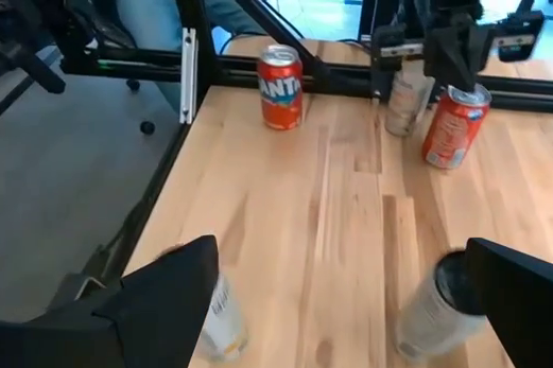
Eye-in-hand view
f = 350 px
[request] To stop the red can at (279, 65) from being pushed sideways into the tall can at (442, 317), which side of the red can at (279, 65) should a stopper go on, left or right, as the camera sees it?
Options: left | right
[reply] right
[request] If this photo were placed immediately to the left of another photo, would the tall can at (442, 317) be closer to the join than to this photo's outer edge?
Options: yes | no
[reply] yes
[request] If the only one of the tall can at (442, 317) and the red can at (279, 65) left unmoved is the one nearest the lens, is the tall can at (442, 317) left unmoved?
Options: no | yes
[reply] yes
